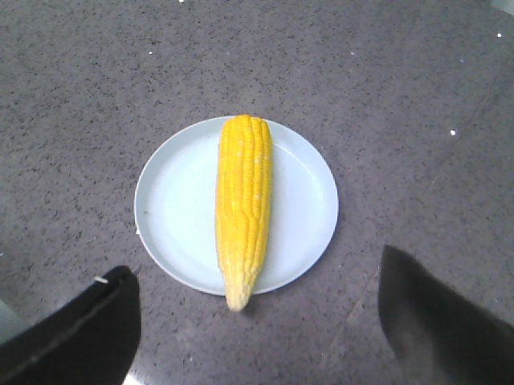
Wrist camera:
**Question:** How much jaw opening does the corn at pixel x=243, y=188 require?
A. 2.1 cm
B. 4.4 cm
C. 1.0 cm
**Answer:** B.

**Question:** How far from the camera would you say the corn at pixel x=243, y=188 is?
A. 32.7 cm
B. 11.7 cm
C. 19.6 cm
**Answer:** A.

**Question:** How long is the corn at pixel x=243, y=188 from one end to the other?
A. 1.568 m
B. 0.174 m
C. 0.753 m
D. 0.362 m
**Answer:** B.

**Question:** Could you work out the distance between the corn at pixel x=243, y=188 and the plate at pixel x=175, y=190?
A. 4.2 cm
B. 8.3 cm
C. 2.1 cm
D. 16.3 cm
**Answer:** B.

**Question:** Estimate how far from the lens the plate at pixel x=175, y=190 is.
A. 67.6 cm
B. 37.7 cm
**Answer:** B.

